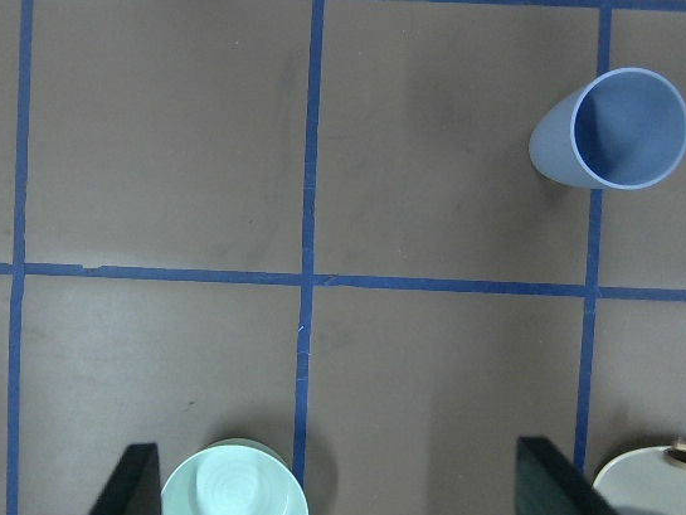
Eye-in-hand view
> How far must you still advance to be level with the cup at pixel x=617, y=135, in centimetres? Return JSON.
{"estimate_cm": 30.7}
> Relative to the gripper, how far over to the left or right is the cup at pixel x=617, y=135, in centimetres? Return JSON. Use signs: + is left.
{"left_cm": -23.8}
